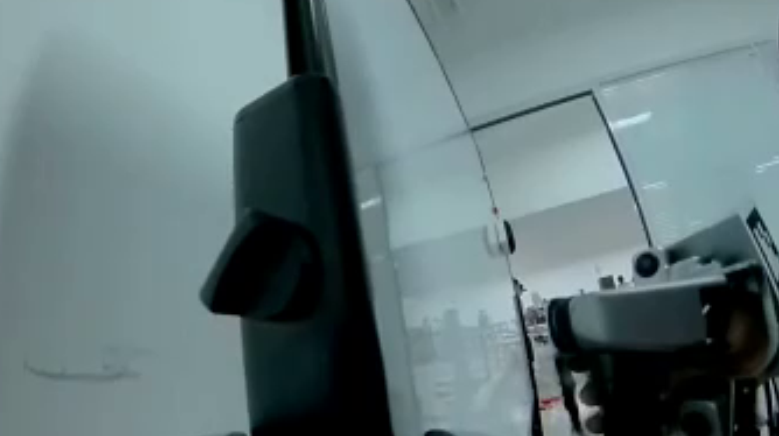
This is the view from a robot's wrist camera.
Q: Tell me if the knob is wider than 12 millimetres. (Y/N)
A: Y.
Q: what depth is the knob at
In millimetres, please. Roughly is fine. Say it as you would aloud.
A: Ninety-four millimetres.
